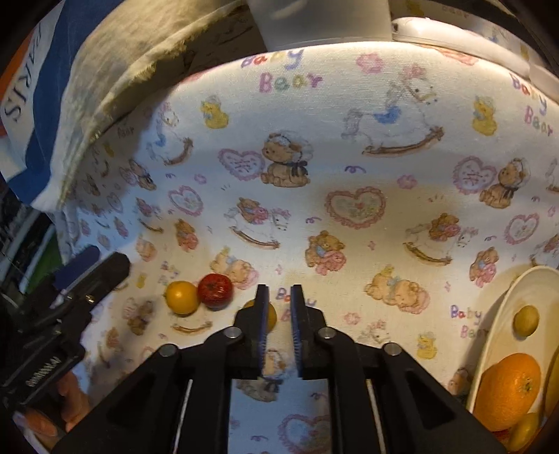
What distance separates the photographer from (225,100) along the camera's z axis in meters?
0.088

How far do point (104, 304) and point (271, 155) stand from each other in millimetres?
254

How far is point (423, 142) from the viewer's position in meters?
0.074

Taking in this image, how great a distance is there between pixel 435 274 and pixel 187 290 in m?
0.186

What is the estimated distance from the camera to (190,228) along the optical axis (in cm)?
18.9

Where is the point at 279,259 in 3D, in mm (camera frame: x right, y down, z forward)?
(0, 18, 166)

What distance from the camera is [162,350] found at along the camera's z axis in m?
0.064

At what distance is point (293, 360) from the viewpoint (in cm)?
12.1

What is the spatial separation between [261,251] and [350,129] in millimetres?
115

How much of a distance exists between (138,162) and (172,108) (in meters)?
0.071

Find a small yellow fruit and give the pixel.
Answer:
(526, 320)

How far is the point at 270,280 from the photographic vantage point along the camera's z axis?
0.536 ft

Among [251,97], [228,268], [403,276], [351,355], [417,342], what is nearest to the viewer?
[351,355]

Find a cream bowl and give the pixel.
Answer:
[503, 307]

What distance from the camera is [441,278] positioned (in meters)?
0.122

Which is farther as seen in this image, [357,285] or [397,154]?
[357,285]

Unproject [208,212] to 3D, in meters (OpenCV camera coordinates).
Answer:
(-0.058, -0.019, 0.167)

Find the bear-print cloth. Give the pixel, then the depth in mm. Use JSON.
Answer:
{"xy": [349, 147], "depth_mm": 91}

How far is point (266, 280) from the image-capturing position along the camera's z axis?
6.46 inches
